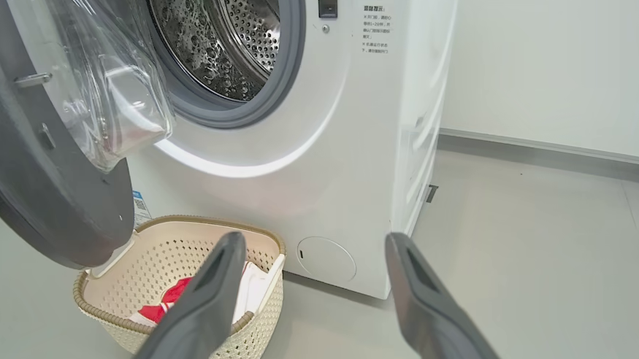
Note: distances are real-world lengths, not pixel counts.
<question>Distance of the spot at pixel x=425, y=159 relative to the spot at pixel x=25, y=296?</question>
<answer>839mm</answer>
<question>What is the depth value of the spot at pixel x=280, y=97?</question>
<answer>498mm</answer>
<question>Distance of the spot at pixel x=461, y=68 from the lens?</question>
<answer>939mm</answer>
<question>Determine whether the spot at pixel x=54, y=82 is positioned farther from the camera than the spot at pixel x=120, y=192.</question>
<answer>No</answer>
